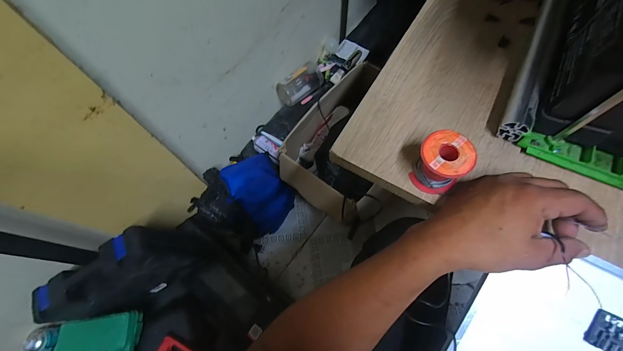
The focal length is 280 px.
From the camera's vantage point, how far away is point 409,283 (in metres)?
0.267

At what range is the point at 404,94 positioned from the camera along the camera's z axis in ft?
1.246

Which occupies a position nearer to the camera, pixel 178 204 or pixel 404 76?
pixel 404 76

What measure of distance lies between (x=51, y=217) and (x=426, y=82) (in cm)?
79.5

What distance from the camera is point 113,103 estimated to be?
1.844ft

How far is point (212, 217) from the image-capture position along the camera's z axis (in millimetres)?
1010

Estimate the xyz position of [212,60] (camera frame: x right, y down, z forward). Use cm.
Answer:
(-27.2, -31.4, 76.1)

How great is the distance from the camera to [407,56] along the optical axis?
403 mm

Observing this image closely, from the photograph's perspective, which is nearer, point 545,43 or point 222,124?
point 545,43

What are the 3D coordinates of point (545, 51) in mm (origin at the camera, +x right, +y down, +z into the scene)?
(289, -153, 342)

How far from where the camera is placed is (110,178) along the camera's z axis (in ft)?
2.212

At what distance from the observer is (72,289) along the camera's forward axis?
0.638 metres

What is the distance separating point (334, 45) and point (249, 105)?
48.9 cm

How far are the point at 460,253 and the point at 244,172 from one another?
807 millimetres

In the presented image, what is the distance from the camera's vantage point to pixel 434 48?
1.328ft

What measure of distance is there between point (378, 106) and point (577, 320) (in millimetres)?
310

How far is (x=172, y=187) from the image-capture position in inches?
34.10

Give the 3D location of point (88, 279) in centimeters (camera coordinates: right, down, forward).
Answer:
(-51.5, 23.9, 64.0)

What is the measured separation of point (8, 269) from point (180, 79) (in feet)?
2.216

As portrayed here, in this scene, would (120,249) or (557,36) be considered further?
(120,249)

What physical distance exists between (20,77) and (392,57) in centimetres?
56.6

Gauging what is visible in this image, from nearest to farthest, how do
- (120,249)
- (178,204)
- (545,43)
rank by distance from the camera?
(545,43), (120,249), (178,204)

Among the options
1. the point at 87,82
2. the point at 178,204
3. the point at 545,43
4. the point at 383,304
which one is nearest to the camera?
the point at 383,304
